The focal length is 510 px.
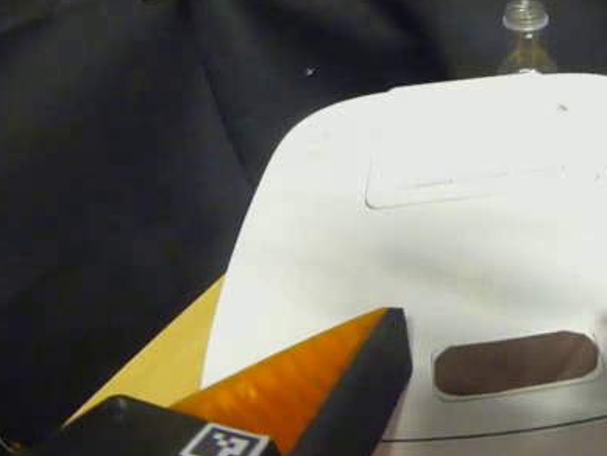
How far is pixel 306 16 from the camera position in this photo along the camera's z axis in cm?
70.4

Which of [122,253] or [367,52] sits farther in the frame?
[122,253]

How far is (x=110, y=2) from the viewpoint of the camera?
674 mm

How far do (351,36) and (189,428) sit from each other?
0.700 metres

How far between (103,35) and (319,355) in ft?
2.409

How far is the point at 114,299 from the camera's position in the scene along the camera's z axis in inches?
35.01

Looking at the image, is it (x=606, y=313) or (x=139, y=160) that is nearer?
(x=606, y=313)

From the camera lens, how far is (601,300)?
0.156 meters

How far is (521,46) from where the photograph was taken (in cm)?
35.9

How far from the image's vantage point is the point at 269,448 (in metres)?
0.094

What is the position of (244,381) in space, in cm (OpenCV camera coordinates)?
(-1.9, 4.5, 12.6)

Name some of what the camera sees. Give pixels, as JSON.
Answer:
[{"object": "dark oblong button", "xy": [514, 363]}, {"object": "smooth white rice cooker", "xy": [507, 227]}]

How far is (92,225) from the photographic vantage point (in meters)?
0.815

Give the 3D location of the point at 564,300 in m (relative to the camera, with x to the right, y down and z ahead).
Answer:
(0.091, 0.034, 0.163)

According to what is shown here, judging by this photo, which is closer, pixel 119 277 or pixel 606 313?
pixel 606 313

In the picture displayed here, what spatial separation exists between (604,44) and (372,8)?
1.082 ft

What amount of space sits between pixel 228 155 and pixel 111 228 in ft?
0.909

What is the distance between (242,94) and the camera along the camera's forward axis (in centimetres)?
86.3
